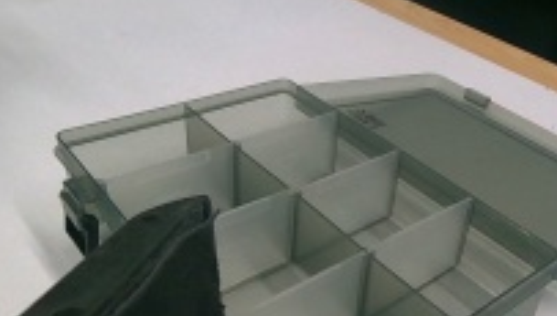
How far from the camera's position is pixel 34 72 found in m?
0.452

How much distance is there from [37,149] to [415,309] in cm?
24.6

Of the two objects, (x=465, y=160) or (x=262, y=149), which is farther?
(x=465, y=160)

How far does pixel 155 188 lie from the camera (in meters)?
0.282

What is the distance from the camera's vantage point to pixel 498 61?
0.547 meters

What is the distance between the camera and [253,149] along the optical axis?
1.001 feet

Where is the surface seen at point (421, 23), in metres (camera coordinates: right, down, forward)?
(0.154, -0.144, 0.630)

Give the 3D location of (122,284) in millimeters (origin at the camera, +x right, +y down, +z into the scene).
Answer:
(-18, 15, 73)

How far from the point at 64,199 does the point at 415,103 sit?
24.2 cm

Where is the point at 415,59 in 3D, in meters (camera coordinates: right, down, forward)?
(0.117, -0.084, 0.500)

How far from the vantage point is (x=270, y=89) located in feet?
1.149

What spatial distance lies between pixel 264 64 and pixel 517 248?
280mm

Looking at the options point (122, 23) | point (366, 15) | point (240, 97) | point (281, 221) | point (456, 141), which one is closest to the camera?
point (281, 221)

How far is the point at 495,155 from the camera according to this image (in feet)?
1.194

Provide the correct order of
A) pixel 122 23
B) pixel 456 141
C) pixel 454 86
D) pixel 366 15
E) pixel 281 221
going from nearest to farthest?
pixel 281 221 < pixel 456 141 < pixel 454 86 < pixel 122 23 < pixel 366 15

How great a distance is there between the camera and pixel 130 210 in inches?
10.99

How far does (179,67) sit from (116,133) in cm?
16.9

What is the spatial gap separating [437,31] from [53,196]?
424 mm

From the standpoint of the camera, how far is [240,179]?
0.296 meters

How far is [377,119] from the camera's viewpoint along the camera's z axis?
395mm

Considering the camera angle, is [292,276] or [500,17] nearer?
[292,276]

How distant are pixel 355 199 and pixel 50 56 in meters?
0.285
